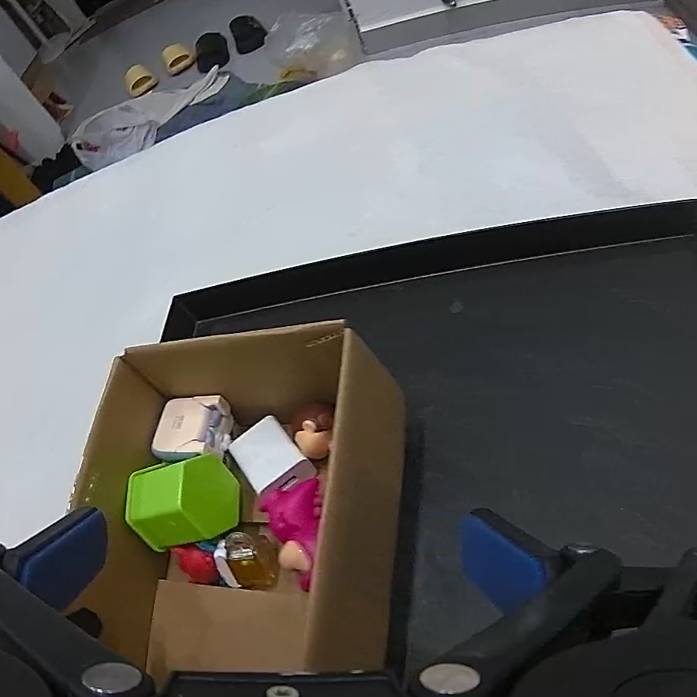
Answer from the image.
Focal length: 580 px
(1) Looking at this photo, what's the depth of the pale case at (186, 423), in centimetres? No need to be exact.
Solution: 34
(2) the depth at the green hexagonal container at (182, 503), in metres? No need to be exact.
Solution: 0.29
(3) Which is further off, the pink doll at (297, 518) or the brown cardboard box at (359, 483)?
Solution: pink doll
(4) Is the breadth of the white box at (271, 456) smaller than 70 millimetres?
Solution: Yep.
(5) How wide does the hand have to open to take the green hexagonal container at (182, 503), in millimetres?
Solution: 45
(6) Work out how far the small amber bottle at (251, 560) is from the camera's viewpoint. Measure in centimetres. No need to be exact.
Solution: 30
